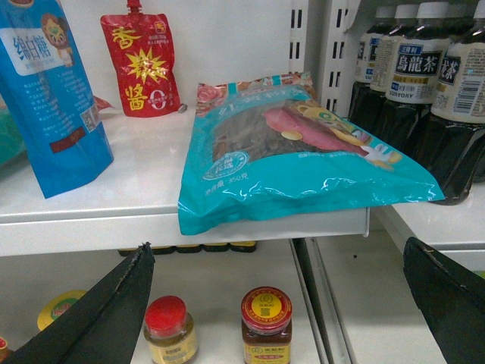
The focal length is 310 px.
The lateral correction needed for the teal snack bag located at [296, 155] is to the right.
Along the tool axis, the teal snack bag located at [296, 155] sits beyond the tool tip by 159 mm.
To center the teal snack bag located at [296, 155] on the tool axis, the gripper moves 33 mm right and 35 mm down.
